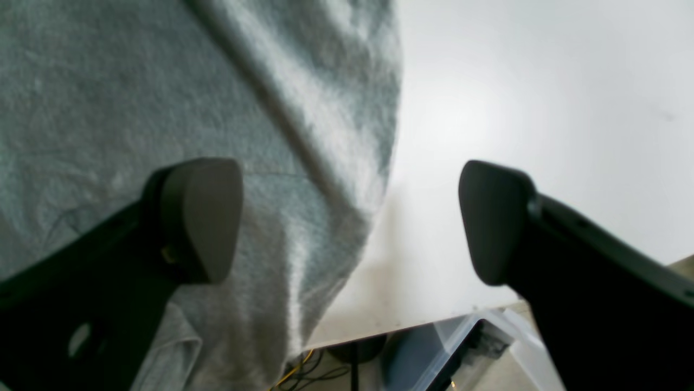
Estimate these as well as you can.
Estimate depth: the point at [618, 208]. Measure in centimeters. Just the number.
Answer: 16.1
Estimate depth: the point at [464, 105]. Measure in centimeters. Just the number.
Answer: 15.4
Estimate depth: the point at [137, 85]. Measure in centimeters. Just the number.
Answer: 15.0
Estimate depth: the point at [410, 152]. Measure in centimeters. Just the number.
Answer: 15.6
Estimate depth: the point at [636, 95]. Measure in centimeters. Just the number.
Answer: 15.5
